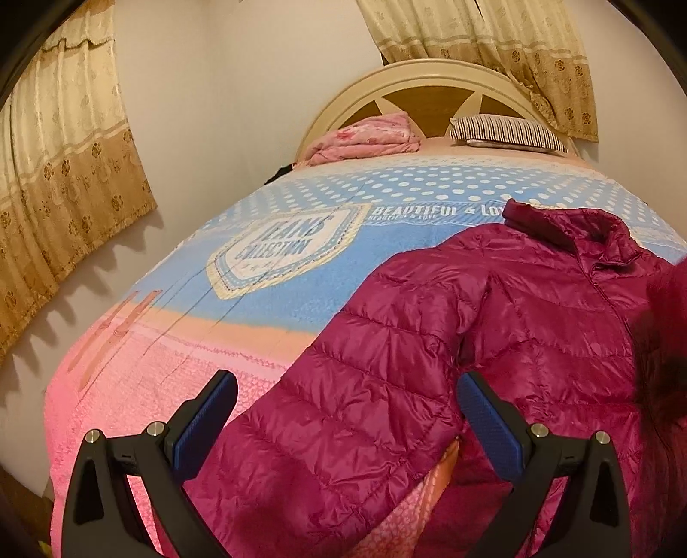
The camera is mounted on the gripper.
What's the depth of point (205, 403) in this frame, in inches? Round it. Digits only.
3

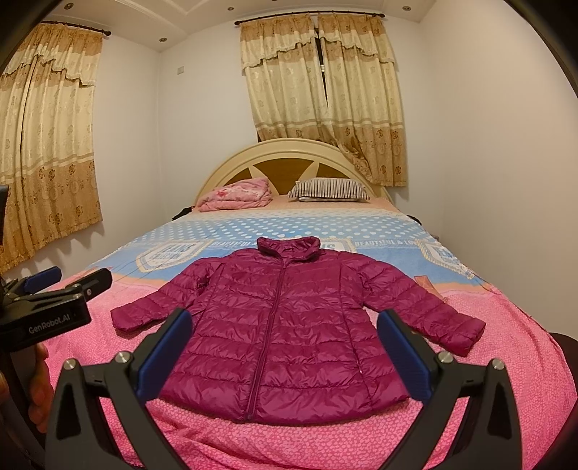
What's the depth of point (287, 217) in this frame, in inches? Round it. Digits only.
50

